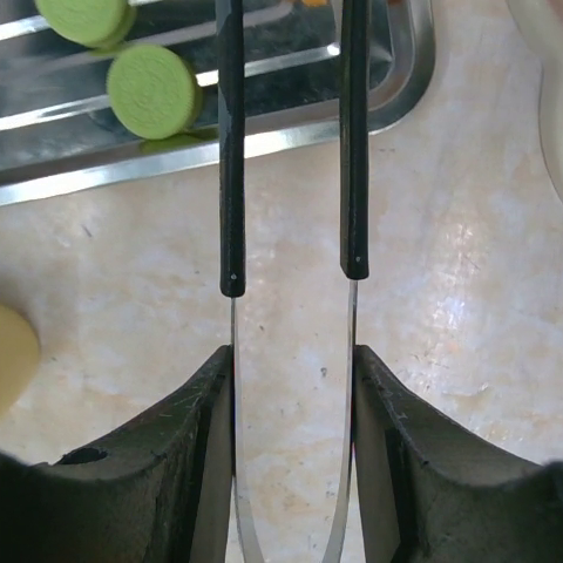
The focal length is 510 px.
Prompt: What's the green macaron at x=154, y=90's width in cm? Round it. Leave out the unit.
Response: 5

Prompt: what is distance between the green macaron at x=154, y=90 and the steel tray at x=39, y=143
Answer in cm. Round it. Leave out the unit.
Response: 8

